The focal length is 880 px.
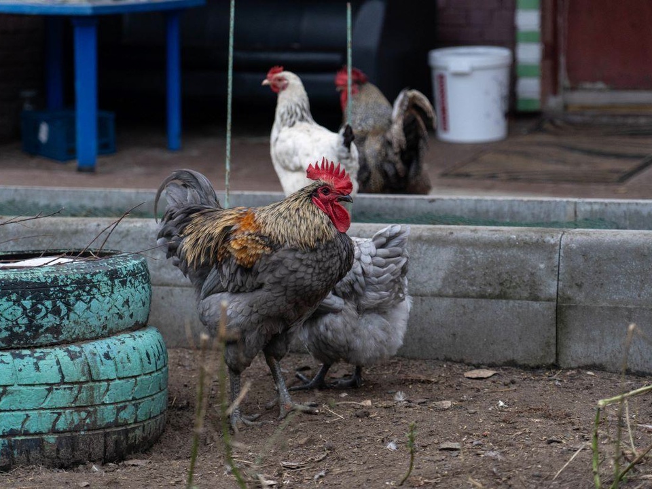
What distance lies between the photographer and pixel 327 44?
1035cm

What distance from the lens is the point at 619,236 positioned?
183 inches

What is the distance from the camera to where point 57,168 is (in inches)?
375

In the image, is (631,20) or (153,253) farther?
(631,20)

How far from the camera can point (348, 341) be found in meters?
4.45

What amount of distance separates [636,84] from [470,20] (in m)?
2.32

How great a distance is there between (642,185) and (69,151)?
6150 millimetres

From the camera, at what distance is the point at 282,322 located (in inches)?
166

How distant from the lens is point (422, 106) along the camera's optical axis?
23.1 ft

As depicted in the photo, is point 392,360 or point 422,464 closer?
point 422,464

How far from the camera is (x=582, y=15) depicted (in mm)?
11570

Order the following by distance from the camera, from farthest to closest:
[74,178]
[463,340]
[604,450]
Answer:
1. [74,178]
2. [463,340]
3. [604,450]

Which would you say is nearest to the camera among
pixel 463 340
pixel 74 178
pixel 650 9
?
pixel 463 340

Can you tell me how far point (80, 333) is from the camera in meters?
3.76

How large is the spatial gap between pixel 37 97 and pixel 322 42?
385 centimetres

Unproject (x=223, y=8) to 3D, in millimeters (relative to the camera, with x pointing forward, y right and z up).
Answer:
(11025, -1287, 2951)

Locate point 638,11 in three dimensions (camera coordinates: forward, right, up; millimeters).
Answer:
(11370, 4023, 3001)

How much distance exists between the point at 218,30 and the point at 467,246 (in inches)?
272

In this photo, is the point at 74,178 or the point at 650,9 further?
the point at 650,9

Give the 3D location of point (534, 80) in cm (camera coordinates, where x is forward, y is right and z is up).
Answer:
(1156, 272, 215)

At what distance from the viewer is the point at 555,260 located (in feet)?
15.5

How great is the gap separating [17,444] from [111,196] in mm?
2914

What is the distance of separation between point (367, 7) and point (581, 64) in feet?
10.7
